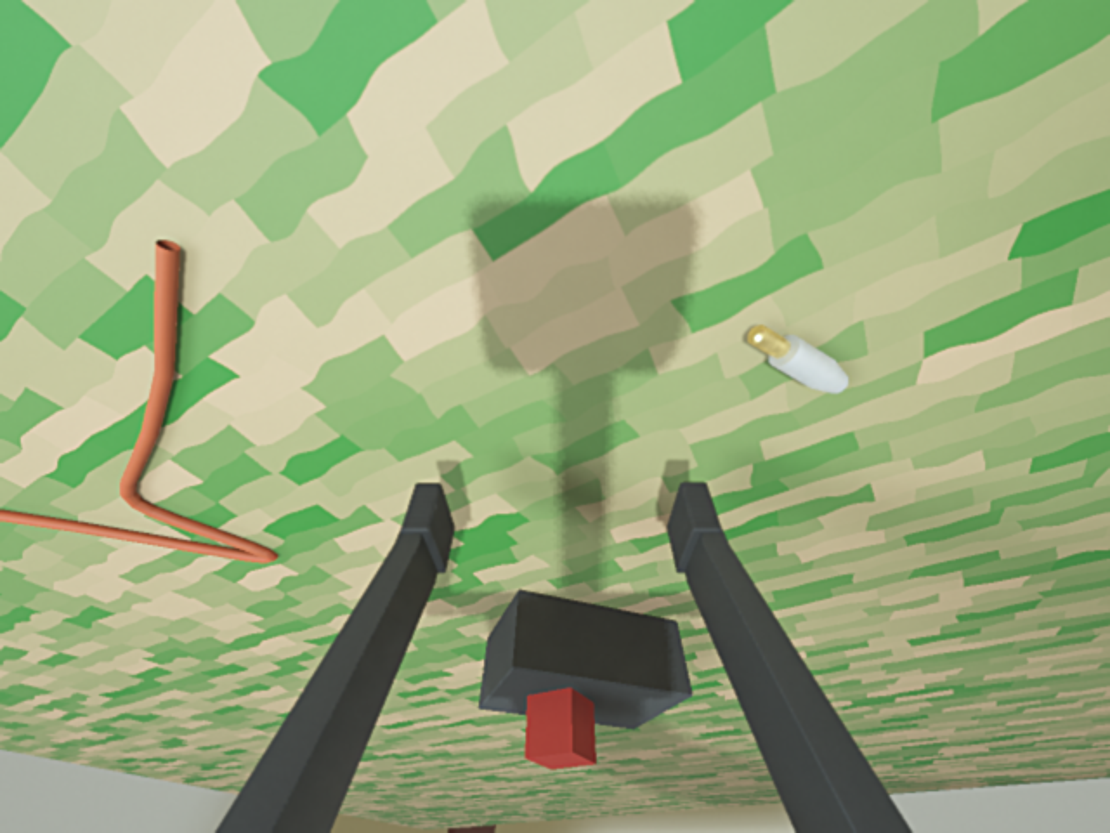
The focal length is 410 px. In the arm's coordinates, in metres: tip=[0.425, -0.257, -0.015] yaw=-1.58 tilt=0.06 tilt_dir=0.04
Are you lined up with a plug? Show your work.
Plug: pixel (800, 360)
Spot straight below the gripper: (560, 460)
Error right in the image ≈ 0.063 m
Error up in the image ≈ 0.046 m
Image right, in the arm's axes = (cos(yaw), sin(yaw)) = (cos(-1.58), sin(-1.58)) = (-0.009, -1.000)
Image up, in the arm's axes = (-sin(yaw), cos(yaw)) = (1.000, -0.009)
Move = error right × image right + error up × image up = 0.063 × (-0.009, -1.000) + 0.046 × (1.000, -0.009) = (0.045, -0.063) m
New position = tip + move = (0.425, -0.257) + (0.045, -0.063) = (0.470, -0.320) m
Distance to move = √(0.045² + (-0.063)²) = 0.077 m
Lined up (within 0.02 m)? 0.077 ≥ 0.02, so no
